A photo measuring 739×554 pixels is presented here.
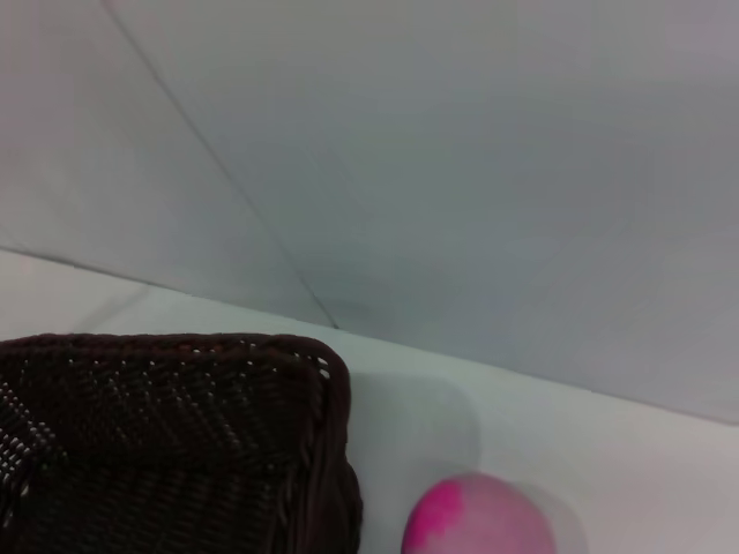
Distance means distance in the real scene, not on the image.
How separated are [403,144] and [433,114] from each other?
2.6cm

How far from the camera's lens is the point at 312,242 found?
0.382 meters

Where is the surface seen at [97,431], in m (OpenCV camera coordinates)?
(-0.167, 0.091, 0.422)

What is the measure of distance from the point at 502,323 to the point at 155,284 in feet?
1.153

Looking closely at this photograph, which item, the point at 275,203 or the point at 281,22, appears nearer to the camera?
the point at 281,22

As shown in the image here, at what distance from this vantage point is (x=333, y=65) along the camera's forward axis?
0.840ft

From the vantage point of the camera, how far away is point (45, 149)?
0.480 meters

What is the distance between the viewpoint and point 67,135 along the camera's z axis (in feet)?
1.455

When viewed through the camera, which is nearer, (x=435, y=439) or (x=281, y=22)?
(x=281, y=22)

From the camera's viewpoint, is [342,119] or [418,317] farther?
[418,317]

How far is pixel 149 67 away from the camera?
1.052 ft

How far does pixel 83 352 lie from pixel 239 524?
12.4cm

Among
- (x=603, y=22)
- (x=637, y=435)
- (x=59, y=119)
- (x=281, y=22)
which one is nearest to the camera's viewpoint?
(x=603, y=22)

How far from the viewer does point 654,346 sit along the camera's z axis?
298 mm

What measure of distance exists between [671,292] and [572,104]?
0.301 feet

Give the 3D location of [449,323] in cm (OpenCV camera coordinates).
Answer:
(3.9, 2.4, 37.6)

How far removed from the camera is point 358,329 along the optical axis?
0.448 meters

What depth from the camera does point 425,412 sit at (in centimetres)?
38.8

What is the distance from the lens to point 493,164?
25.6 centimetres

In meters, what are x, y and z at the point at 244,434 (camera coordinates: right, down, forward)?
(-0.071, 0.083, 0.375)

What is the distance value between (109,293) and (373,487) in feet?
1.173

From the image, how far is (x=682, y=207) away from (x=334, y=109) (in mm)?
133

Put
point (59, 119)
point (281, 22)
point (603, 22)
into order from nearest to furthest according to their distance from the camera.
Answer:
point (603, 22)
point (281, 22)
point (59, 119)
